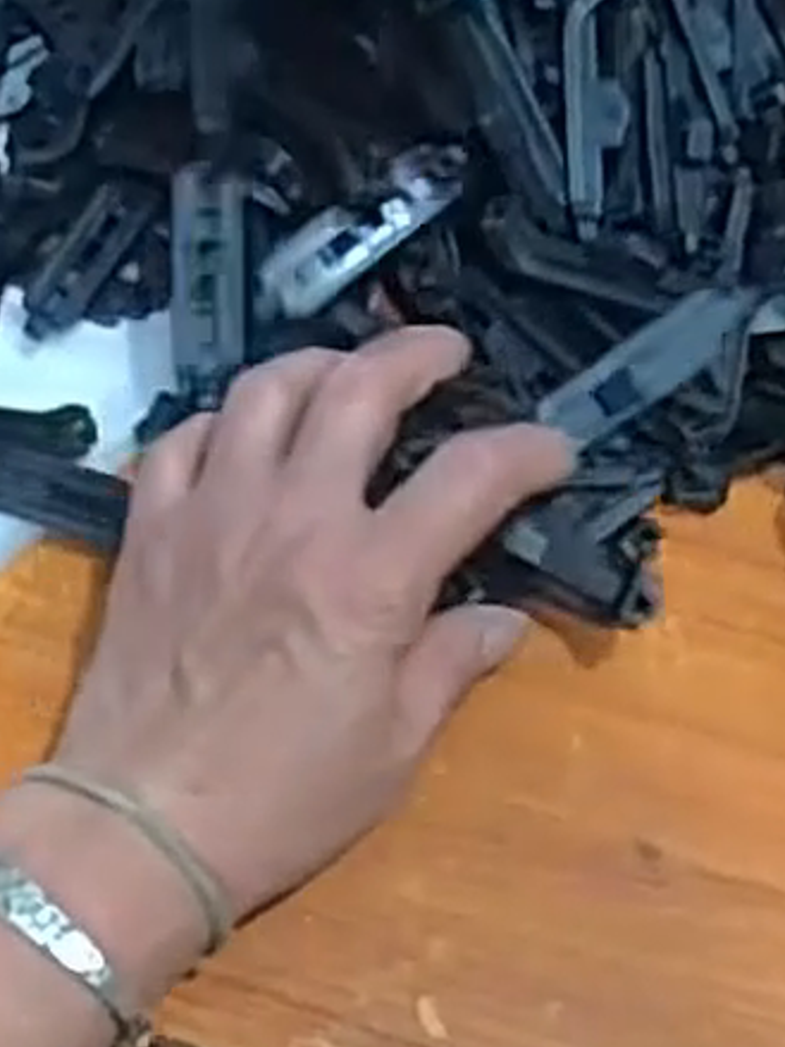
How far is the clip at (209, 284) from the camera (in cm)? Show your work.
Edge pixels: (208, 164), (208, 404)
Physical size ≈ 6.6 cm
Size in pixels = 404 - 164 = 240 px
Focal length ≈ 1670 px
Distance = focal length × physical size / size in pixels = 1670 × 6.6 / 240 = 45.9 cm
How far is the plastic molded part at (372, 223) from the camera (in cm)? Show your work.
Edge pixels: (256, 312), (460, 150)
Physical size ≈ 7.2 cm
Size in pixels = √((460 - 256)² + (312 - 150)²) = 260 px
Distance = focal length × physical size / size in pixels = 1670 × 7.2 / 260 = 46.2 cm
